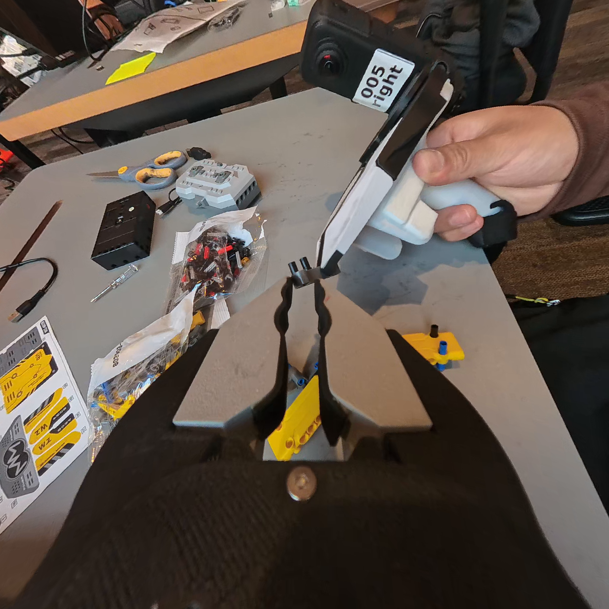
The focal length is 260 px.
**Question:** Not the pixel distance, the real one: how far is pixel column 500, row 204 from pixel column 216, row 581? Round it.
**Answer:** 25 centimeters

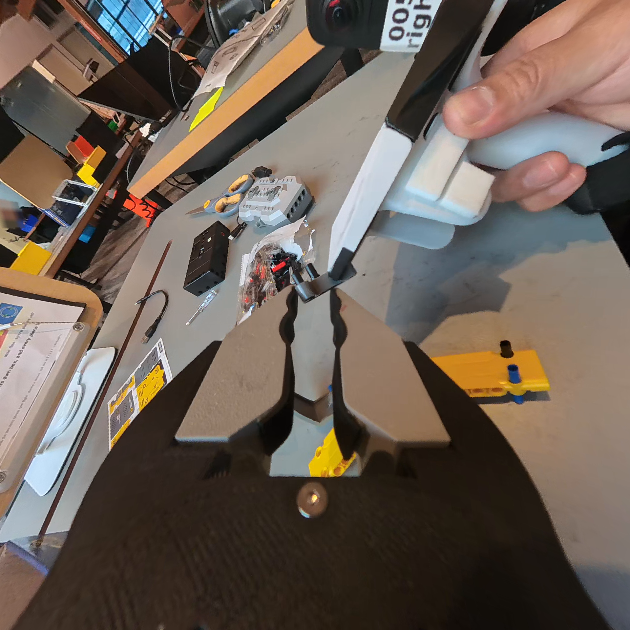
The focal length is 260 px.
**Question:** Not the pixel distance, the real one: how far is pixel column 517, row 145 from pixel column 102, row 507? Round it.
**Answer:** 20 centimeters

